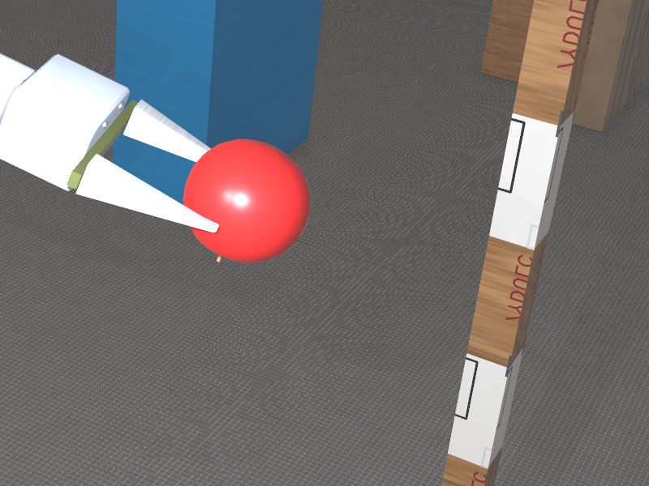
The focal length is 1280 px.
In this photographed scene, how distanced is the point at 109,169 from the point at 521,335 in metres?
0.716

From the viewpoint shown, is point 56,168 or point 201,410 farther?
point 201,410

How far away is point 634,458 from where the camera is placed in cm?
214.6

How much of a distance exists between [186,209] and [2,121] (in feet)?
0.379

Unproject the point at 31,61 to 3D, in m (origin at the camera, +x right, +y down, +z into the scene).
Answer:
(-0.775, -0.479, 3.386)

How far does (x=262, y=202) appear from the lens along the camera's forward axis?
2.422ft

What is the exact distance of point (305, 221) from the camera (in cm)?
76.7

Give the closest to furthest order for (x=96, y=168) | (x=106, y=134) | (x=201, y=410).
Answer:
(x=96, y=168) < (x=106, y=134) < (x=201, y=410)

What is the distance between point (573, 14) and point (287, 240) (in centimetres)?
50.9

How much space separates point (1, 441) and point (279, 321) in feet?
1.962

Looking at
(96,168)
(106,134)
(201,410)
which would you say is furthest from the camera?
(201,410)

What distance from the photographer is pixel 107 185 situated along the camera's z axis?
0.721m

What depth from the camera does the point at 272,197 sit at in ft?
2.431

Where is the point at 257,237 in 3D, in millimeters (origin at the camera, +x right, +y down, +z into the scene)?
(-39, -3, 745)

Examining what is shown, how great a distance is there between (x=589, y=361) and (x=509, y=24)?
143.2 centimetres

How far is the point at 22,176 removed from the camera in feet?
9.214

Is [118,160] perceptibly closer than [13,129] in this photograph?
No

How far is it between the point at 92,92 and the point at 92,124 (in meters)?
0.041

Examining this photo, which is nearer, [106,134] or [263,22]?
[106,134]

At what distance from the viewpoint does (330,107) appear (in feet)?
10.921

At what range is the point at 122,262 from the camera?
2.532 metres

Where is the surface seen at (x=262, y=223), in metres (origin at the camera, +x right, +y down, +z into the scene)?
(-0.036, -0.012, 0.741)

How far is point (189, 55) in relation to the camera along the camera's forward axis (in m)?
2.576
